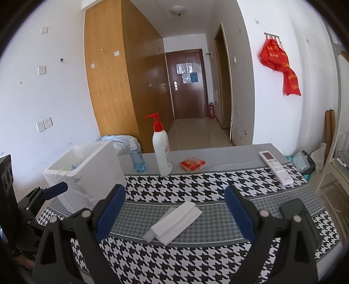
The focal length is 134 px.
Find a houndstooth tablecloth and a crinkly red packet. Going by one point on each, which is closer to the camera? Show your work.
Houndstooth tablecloth: pixel (196, 257), depth: about 18.7 cm
Crinkly red packet: pixel (192, 165), depth: about 42.9 cm
Compare the depths: 18.7 < 42.9
Closer: houndstooth tablecloth
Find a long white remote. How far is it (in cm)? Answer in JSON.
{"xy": [276, 166], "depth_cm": 34.0}
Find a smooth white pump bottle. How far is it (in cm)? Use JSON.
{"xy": [161, 151], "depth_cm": 39.3}
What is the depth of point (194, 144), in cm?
232.5
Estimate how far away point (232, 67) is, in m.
1.510
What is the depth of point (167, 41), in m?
2.892
